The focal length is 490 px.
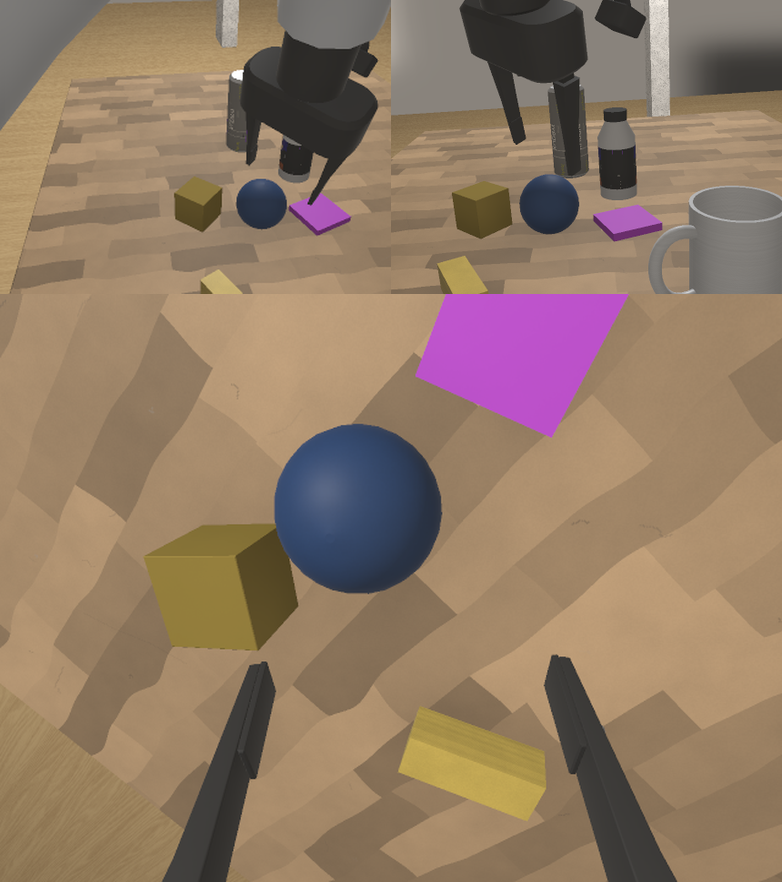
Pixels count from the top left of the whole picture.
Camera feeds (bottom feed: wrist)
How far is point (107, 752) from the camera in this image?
0.36 metres

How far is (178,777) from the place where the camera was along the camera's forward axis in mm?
353

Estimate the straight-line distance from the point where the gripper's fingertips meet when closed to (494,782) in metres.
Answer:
0.14

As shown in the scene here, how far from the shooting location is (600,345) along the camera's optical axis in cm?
17.5

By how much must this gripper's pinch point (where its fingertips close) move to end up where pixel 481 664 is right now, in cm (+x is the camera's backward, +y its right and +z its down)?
(-11.2, 4.2, 1.5)

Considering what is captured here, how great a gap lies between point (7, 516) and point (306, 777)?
0.786 feet

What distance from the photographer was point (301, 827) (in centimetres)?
34.3

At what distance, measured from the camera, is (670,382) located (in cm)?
18.3

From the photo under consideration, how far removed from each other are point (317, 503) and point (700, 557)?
0.526 ft

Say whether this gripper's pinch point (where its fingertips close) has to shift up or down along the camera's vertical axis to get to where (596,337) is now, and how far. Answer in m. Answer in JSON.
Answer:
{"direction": "up", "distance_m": 0.113}

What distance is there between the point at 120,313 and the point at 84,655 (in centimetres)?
21.1

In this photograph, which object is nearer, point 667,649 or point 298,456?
point 298,456

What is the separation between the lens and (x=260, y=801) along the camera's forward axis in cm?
34.2

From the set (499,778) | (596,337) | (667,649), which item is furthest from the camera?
(499,778)

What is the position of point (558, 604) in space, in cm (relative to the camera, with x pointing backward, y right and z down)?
(-22.9, 7.9, 0.8)

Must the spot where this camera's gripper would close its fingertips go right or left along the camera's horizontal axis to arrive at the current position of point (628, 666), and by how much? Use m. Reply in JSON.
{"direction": "right", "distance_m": 0.108}

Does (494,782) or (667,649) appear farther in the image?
(494,782)

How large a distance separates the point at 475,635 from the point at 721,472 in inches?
4.88

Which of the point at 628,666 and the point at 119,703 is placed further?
the point at 119,703

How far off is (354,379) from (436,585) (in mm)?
100

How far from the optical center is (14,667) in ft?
1.13

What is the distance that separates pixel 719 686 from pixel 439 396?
7.23 inches

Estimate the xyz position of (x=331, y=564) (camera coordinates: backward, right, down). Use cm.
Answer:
(-17.5, -2.1, -0.8)

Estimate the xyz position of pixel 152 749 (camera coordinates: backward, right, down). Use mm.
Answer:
(-346, -169, 114)

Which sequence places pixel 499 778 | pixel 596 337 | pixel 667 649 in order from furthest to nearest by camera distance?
pixel 499 778, pixel 667 649, pixel 596 337

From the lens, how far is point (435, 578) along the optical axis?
9.41 inches

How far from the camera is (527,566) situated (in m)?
0.23
